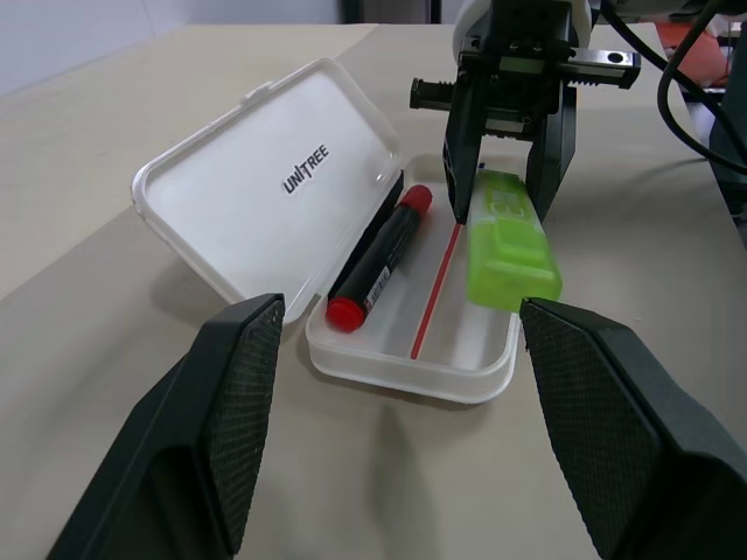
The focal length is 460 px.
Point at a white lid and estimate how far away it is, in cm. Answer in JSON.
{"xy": [214, 195], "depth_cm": 19.1}
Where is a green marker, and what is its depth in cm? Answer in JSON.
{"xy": [511, 267], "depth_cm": 14.9}
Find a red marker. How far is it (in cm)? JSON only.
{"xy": [358, 292], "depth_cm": 20.5}
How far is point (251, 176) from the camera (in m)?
0.210
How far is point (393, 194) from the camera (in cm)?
27.8
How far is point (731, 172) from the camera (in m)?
0.313
